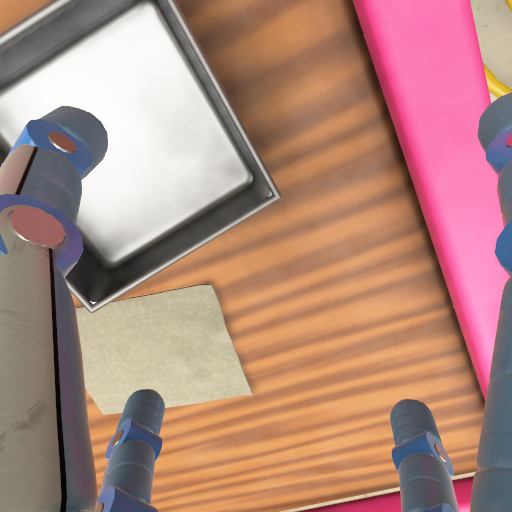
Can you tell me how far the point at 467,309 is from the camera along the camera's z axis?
0.779 ft

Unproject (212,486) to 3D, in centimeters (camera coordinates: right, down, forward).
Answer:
(-5.0, 26.6, 41.4)

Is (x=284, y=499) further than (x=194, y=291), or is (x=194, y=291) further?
(x=284, y=499)

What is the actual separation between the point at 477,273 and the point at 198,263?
18.7 cm

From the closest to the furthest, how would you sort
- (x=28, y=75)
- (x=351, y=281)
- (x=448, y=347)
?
(x=28, y=75)
(x=351, y=281)
(x=448, y=347)

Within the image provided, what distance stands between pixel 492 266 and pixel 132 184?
0.225 meters

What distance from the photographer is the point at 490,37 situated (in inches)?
21.77

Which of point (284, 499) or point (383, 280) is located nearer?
point (383, 280)

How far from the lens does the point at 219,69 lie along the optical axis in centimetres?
20.5

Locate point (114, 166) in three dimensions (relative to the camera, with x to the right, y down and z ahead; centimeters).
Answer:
(-8.4, -5.3, 21.3)

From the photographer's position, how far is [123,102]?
0.202 m

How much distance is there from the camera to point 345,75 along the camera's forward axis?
202 mm

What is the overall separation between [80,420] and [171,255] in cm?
14.5

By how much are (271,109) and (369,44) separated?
0.201 feet

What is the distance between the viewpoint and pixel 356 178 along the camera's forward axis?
0.230 m

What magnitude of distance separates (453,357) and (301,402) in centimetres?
13.8

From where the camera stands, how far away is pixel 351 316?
0.284 meters

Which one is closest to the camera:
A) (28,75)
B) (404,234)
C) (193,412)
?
(28,75)

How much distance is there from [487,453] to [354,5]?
0.203m

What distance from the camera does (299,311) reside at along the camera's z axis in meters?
0.284

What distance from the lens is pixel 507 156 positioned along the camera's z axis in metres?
0.079

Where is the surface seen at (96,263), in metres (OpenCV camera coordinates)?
(-0.100, 0.005, 0.224)

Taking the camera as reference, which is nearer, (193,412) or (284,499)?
(193,412)
